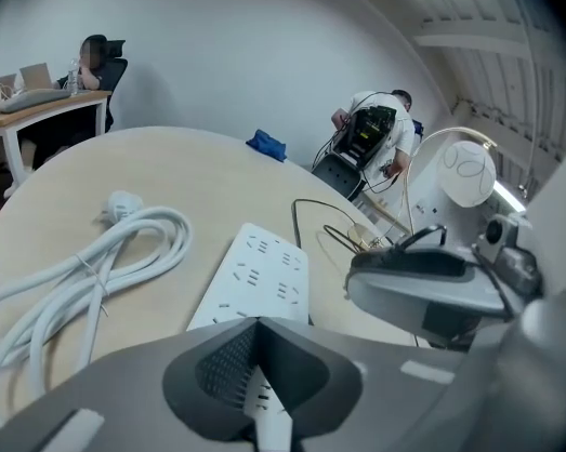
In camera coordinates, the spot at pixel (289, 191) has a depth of 0.399 m.
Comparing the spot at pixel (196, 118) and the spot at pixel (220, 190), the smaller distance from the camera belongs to the spot at pixel (220, 190).
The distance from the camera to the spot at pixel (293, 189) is 0.431 m.
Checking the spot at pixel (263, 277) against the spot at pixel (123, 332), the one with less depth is the spot at pixel (123, 332).
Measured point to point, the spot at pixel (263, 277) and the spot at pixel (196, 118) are 1.588 m apart.
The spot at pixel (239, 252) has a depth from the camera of 0.141 m.
